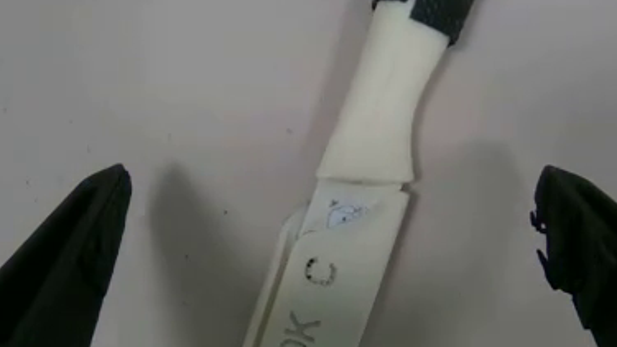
* **point (94, 161) z distance from camera (m):** 0.134
* **point (160, 83)/point (584, 303) closer to camera:** point (584, 303)
* **shallower of point (578, 209) and point (385, 5):** point (578, 209)
* **sensor-to-point (269, 171) distance (m):** 0.133
* **point (296, 87) camera distance (m):** 0.134
